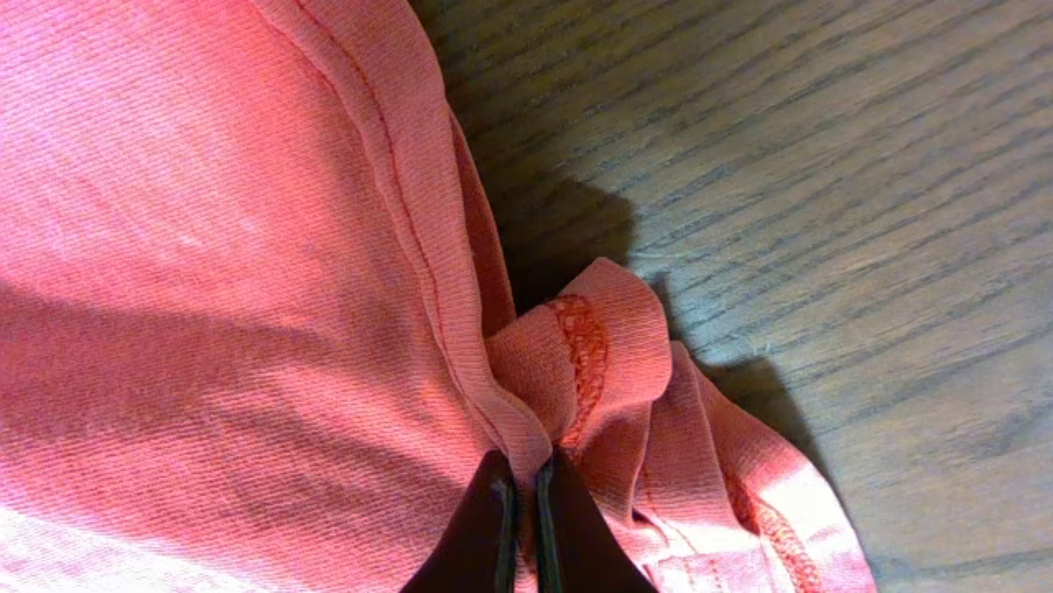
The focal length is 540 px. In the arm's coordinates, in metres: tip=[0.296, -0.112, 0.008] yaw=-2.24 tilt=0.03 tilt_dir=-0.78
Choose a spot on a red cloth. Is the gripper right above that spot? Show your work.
Red cloth: pixel (275, 363)
Spot straight below the gripper: (521, 420)
Error right in the image ≈ -0.048 m
Error up in the image ≈ 0.017 m
Image right, in the arm's axes = (cos(yaw), sin(yaw)) = (cos(-2.24), sin(-2.24)) = (-0.620, -0.784)
Image up, in the arm's axes = (-sin(yaw), cos(yaw)) = (0.784, -0.620)
Move = error right × image right + error up × image up = -0.048 × (-0.620, -0.784) + 0.017 × (0.784, -0.620) = (0.043, 0.027) m
New position = tip + move = (0.296, -0.112) + (0.043, 0.027) = (0.339, -0.085) m
Length of the move = √(0.043² + 0.027²) = 0.051 m
Lined up (within 0.02 m)? 0.051 ≥ 0.02, so no
